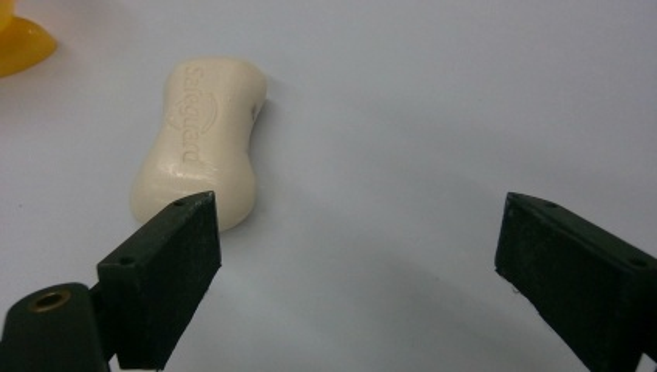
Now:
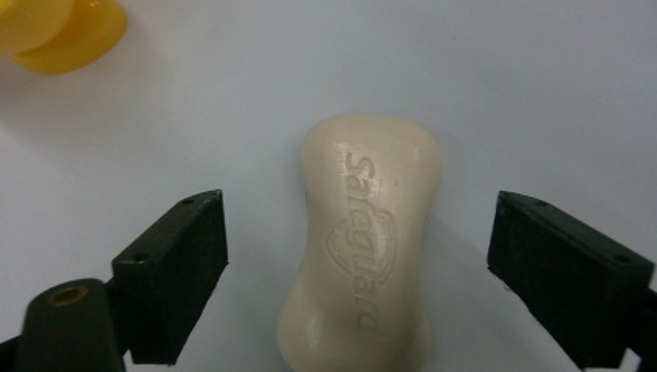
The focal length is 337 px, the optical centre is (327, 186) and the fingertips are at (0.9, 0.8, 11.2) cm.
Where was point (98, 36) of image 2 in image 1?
[32, 51]
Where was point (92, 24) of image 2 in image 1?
[28, 44]
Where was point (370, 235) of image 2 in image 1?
[197, 107]
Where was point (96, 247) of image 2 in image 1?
out of view
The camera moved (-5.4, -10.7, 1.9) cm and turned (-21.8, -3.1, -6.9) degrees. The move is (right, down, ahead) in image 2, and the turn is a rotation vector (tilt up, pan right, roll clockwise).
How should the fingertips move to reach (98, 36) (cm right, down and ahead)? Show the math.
In image 1: (32, 51)
Lens distortion: small
With the camera's turn undone = (32, 51) rotated by (21.8, 3.1, 6.9) degrees = (13, -169)
Disparity in y = -169 - 36 = -205 px
Pixels from centre = -169 - 186 = -355 px
Depth = (focal length * move down - pixels from centre * move ahead) / disparity = (337 * (-10.7) - (-355) * 1.9) / (-205) = (-3605.9 - (-674.5)) / (-205) = -2931.4 / (-205) = 14.3 cm
Right of the camera ~ -9.8 cm
Down from the camera ~ -6.5 cm
From the fingertips = (right, down, depth) - fingertips = (-9.8, -6.5, 14.3) - (0.9, 0.8, 11.2) = (-10.7, -7.3, 3.1) cm
Between the fingers? no
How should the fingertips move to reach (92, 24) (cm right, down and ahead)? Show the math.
In image 1: (28, 44)
Lens distortion: small
With the camera's turn undone = (28, 44) rotated by (21.8, 3.1, 6.9) degrees = (6, -181)
Disparity in y = -181 - 24 = -205 px
Pixels from centre = -181 - 186 = -367 px
Depth = (focal length * move down - pixels from centre * move ahead) / disparity = (337 * (-10.7) - (-367) * 1.9) / (-205) = (-3605.9 - (-697.3)) / (-205) = -2908.6 / (-205) = 14.2 cm
Right of the camera = (x - centre x) * depth / focal length = (92 - 327) * 14.2 / 337 = -9.9 cm
Down from the camera = (y - centre y) * depth / focal length = (24 - 186) * 14.2 / 337 = -6.8 cm
From the fingertips = (right, down, depth) - fingertips = (-9.9, -6.8, 14.2) - (0.9, 0.8, 11.2) = (-10.8, -7.6, 3.0) cm
Between the fingers? no
